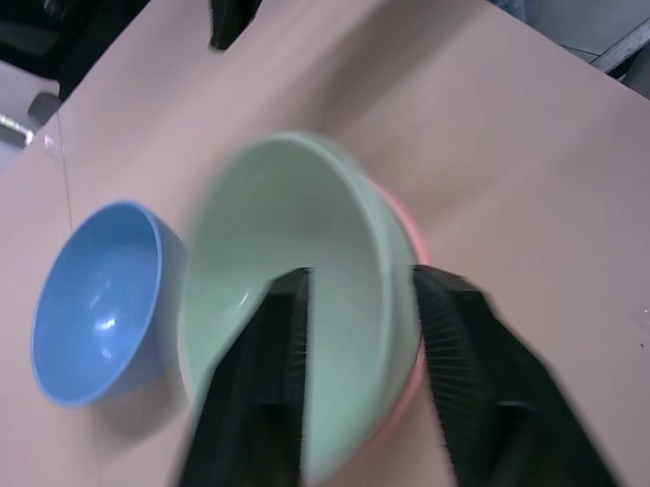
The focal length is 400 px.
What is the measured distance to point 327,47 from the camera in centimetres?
31.4

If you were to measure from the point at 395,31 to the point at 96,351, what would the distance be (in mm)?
322

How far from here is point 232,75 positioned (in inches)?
14.44

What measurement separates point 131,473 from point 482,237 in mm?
275

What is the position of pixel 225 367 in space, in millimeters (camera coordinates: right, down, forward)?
(-17, 20, 68)

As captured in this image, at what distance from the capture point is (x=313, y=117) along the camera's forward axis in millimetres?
300

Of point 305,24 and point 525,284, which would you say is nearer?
point 525,284

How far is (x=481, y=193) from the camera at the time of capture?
213 millimetres

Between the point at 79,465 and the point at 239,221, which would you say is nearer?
the point at 239,221

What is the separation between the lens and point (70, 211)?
47.2cm

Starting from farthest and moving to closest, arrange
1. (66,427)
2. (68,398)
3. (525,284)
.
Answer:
(66,427) > (68,398) > (525,284)

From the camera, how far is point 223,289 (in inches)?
8.28

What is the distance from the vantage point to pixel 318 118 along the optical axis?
29.7 cm

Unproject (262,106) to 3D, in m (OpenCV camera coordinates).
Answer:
(-0.052, -0.117, 0.333)

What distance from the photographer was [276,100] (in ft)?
1.067

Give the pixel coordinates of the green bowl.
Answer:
(336, 304)

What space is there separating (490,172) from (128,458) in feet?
0.988

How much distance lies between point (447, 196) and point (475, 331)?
0.532 feet
